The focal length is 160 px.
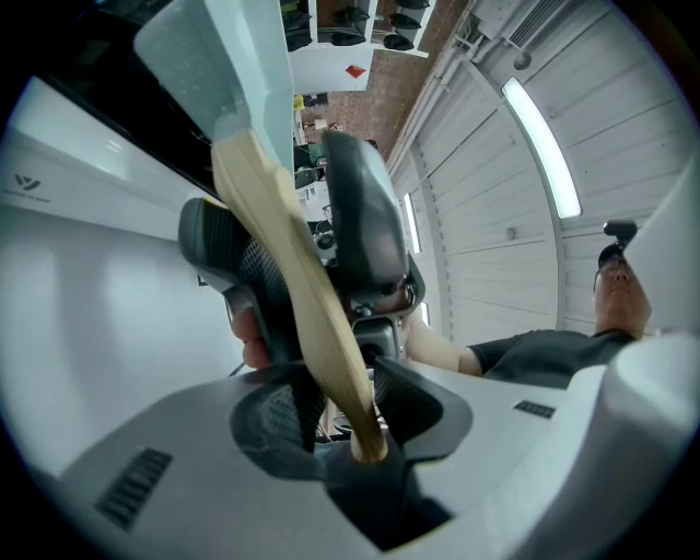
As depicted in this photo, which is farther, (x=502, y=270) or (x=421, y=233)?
(x=421, y=233)

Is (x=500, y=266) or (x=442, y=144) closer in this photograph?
(x=500, y=266)

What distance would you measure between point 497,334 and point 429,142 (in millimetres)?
2958

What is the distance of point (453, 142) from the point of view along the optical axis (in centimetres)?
160.5

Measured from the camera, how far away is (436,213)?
2425 mm

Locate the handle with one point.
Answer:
[290,263]

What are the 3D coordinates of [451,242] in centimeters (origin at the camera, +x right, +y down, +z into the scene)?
(153.3, -57.0, 223.4)

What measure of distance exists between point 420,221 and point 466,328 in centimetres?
202.0

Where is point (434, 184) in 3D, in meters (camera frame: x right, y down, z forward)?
(1.379, -1.552, 2.283)

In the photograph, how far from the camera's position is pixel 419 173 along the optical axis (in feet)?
7.83

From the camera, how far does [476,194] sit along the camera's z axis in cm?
155.5

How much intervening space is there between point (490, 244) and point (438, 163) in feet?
4.92

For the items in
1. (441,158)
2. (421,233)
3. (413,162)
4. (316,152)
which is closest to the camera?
(316,152)

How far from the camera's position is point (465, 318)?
214.6cm

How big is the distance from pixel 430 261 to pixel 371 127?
2469 millimetres

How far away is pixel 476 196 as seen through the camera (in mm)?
1565

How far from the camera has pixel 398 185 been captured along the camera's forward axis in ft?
11.08

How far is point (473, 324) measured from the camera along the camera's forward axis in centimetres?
198.4
